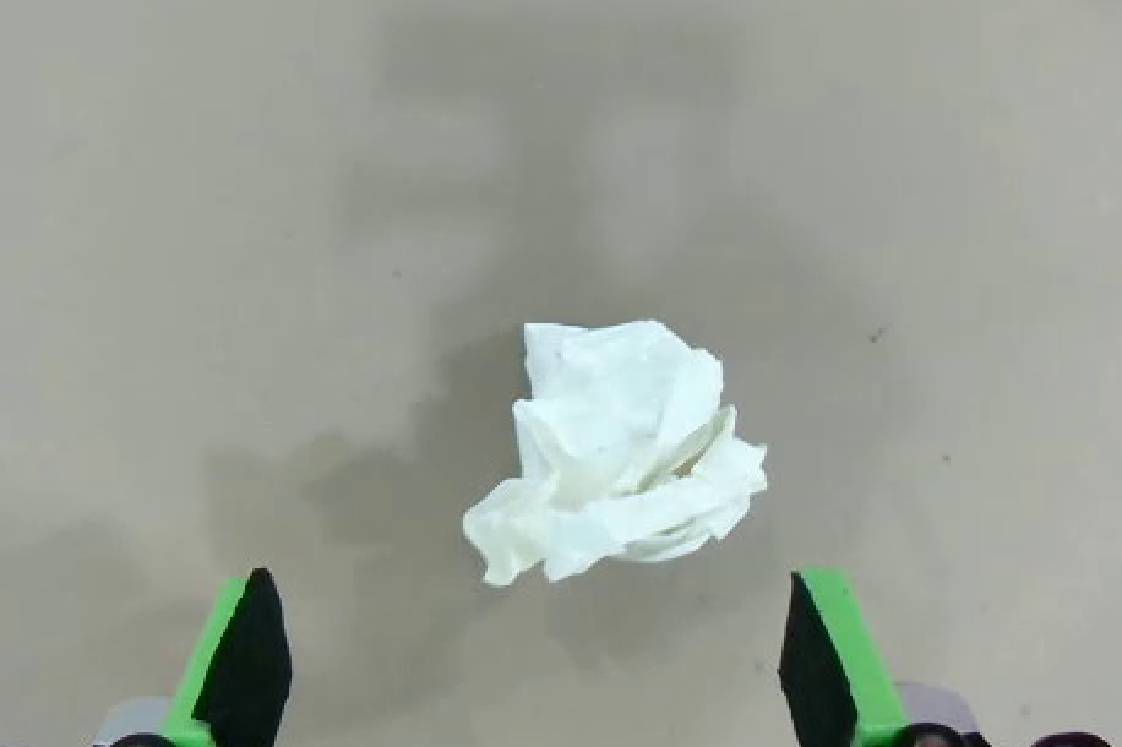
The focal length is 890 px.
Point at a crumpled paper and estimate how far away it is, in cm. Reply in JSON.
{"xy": [618, 454], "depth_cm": 16.3}
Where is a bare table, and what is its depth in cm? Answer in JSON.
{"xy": [60, 104], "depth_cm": 18.4}
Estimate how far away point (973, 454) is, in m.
0.203
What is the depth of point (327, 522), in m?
0.201
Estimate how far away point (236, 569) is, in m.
0.202
